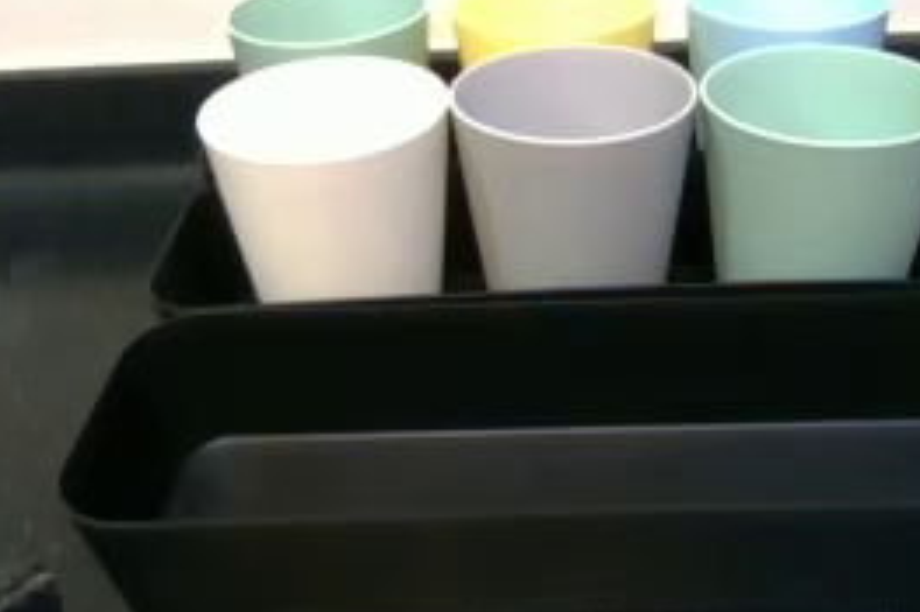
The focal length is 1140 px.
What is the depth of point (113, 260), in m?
0.47
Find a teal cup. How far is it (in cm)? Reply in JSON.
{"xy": [792, 194], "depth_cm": 35.5}
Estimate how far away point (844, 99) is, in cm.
40.5
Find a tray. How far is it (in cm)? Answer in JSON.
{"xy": [862, 449], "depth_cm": 34.7}
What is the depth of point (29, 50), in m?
0.56
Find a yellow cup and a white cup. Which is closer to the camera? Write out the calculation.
Yellow cup: at (550, 8), depth ~ 48.5 cm
White cup: at (327, 127), depth ~ 39.1 cm
Depths: 39.1 < 48.5
Answer: white cup
